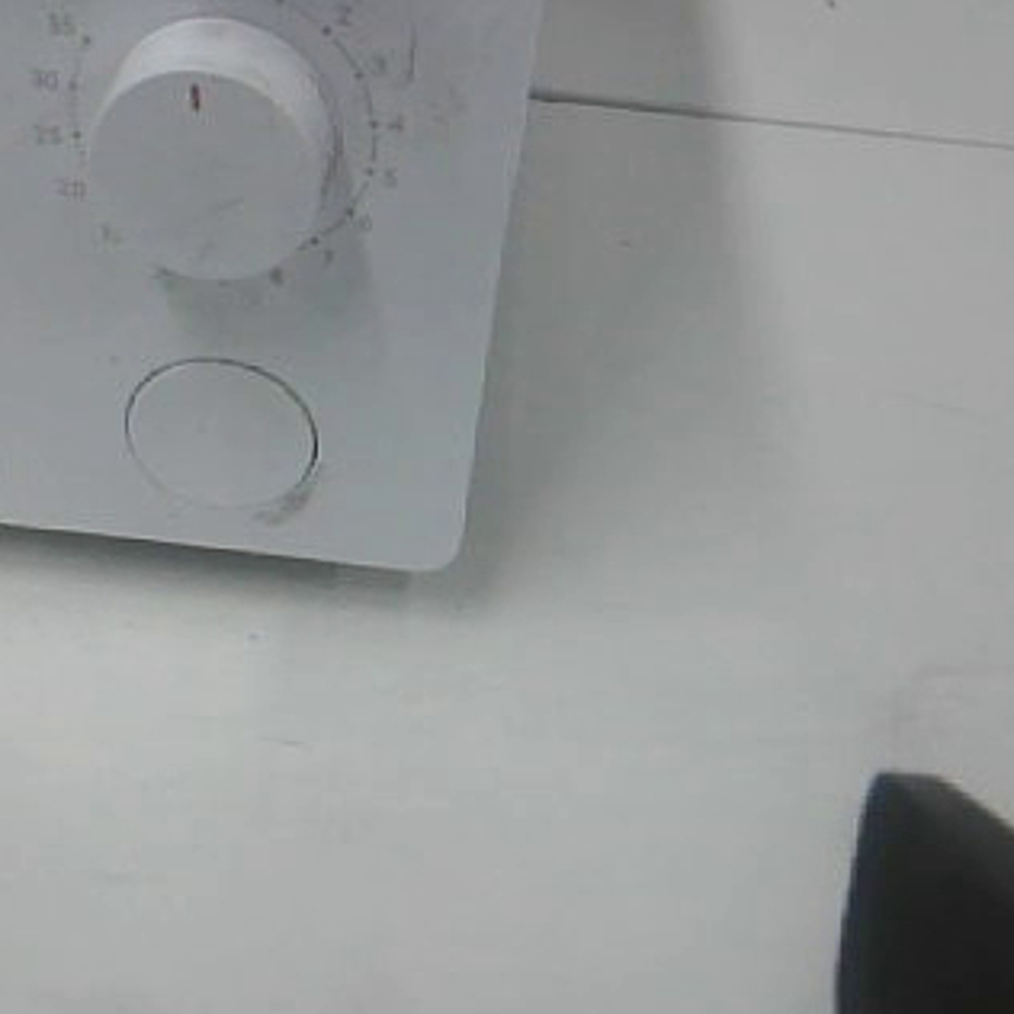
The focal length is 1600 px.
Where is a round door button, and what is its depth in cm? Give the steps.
Position in the image: (223, 441)
Opposite edges: (127, 417), (315, 454)
Span in the image = √((315 - 127)² + (454 - 417)²) = 192 px
True span ≈ 3.6 cm
Distance = focal length · true span / span in the image = 1600 · 3.6 / 192 = 30.0 cm
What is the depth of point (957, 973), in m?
0.10
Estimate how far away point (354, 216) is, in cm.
26.6
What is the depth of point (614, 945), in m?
0.27
